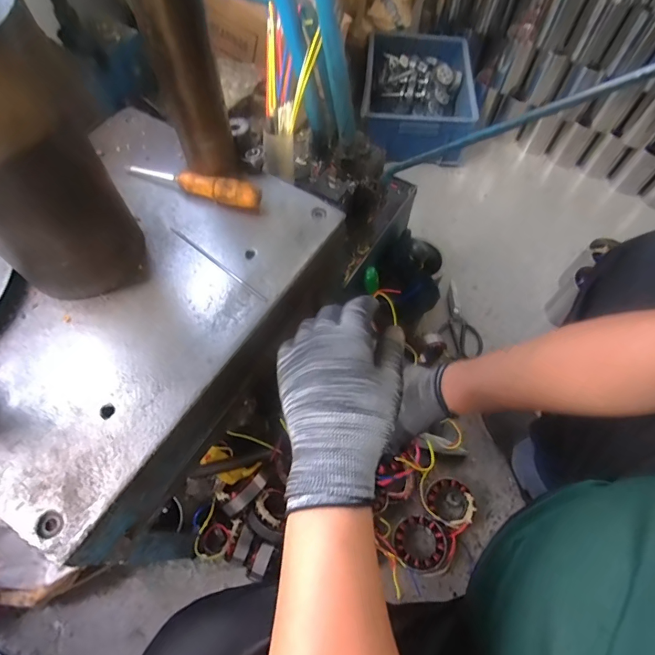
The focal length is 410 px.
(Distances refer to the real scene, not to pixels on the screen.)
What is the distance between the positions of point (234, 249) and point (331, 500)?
1.044 ft

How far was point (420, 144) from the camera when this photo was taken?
1.097m

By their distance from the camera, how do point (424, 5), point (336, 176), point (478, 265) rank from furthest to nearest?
point (424, 5)
point (478, 265)
point (336, 176)

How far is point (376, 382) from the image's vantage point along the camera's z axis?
1.037 ft

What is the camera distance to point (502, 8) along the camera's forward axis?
44.92 inches

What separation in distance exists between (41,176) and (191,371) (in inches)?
8.38

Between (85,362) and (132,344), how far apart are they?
48mm

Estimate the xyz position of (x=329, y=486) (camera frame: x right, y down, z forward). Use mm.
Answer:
(1, 110, 285)

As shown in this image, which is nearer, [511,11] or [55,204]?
[55,204]

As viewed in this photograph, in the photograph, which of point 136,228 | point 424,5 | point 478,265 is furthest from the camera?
point 424,5

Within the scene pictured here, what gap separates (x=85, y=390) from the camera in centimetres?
41.0

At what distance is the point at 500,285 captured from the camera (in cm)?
105.8

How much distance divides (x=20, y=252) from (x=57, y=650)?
2.173 ft

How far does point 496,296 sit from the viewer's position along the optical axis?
1.002 m

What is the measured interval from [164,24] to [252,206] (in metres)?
0.190

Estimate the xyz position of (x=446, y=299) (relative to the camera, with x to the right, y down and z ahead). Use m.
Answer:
(0.275, -0.064, 0.954)

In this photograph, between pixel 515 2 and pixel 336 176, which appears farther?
pixel 515 2

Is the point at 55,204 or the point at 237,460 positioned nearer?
the point at 55,204

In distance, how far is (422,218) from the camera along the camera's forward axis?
1.117 metres

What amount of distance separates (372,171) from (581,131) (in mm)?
755

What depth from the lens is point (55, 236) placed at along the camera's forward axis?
1.234 ft

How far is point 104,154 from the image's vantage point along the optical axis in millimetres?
558

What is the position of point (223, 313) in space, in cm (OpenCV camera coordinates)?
(-11.4, -1.6, 45.3)
